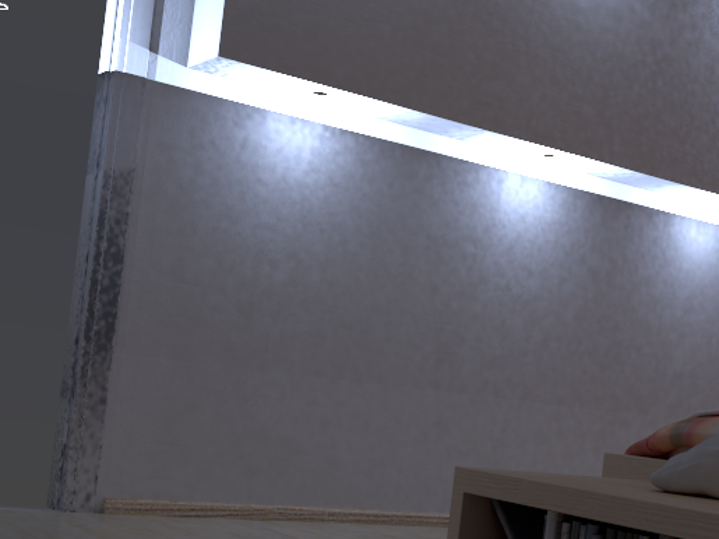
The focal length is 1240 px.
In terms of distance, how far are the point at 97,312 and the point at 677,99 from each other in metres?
2.33

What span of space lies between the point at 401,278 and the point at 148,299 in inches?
35.9

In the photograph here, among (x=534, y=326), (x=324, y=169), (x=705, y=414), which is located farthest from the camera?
(x=534, y=326)

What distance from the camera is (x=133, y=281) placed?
12.5 feet

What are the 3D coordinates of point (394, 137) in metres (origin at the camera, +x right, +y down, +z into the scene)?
(0.12, -0.45, 4.29)

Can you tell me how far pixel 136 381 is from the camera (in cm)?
380

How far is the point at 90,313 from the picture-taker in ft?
12.2

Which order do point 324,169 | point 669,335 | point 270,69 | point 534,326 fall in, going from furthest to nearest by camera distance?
point 669,335 > point 534,326 > point 324,169 > point 270,69

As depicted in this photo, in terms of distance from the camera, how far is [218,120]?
13.0ft

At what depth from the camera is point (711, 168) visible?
15.7ft

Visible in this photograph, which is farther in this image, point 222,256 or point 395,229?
point 395,229

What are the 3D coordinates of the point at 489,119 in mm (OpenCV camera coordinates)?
(442, -507, 4228)

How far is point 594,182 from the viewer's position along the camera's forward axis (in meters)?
4.76

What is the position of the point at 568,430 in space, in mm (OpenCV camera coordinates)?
(801, 616, 4669)

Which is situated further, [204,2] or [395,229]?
[395,229]

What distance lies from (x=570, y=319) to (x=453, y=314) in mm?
548

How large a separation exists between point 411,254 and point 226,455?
0.96 meters

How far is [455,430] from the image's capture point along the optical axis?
4.40 m

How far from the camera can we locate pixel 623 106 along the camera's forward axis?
4.54m

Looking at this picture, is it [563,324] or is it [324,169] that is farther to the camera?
[563,324]

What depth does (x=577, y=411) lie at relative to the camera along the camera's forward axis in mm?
4692

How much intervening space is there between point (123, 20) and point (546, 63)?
1.45m

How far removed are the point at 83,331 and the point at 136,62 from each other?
2.69 ft
